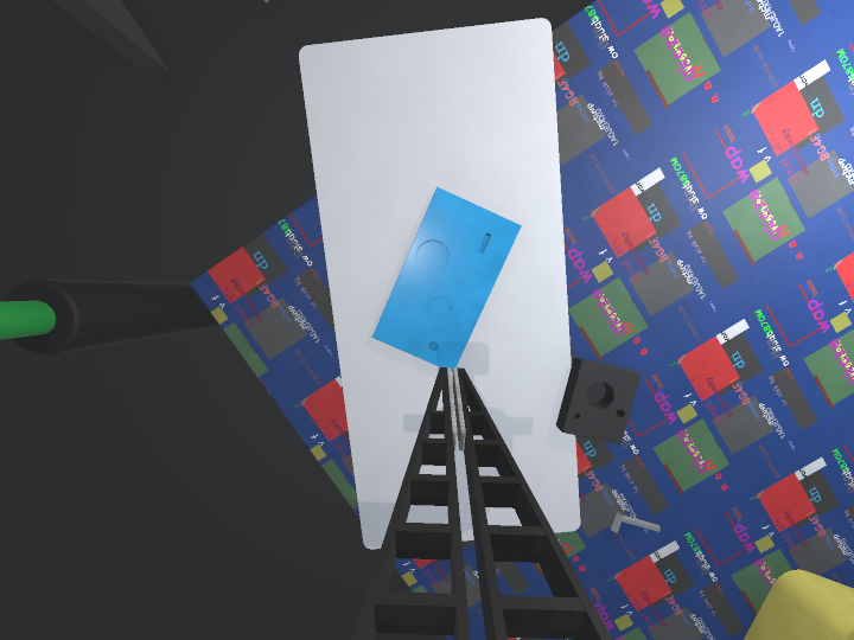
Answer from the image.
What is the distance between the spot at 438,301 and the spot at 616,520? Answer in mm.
Around 362 millimetres.

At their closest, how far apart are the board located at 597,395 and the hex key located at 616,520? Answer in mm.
Around 101 millimetres.

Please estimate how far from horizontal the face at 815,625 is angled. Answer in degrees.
Around 90 deg.

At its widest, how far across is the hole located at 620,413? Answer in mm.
Around 11 millimetres.

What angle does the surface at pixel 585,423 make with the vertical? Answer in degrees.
Around 89 deg.

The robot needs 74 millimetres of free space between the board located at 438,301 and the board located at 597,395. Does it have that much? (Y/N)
Y.

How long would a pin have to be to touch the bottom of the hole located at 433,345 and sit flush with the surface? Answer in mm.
Around 10 millimetres.

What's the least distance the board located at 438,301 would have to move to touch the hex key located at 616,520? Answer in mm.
Around 282 millimetres.

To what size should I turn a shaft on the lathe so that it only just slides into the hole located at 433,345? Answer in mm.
Around 12 millimetres.

